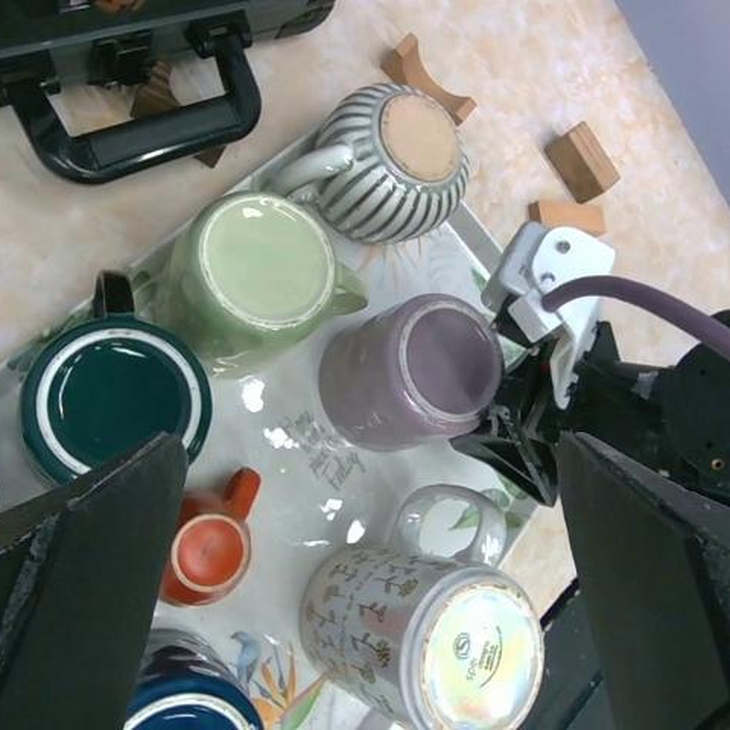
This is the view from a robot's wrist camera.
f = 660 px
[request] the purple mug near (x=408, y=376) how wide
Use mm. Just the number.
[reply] 76
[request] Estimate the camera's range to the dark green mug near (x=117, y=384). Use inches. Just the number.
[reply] 11.5
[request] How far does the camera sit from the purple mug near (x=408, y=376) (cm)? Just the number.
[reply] 35.2
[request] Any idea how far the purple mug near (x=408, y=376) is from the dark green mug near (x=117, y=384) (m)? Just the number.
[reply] 0.146
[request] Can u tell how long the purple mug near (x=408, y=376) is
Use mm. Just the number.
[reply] 115
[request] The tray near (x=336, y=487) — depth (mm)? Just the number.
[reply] 420
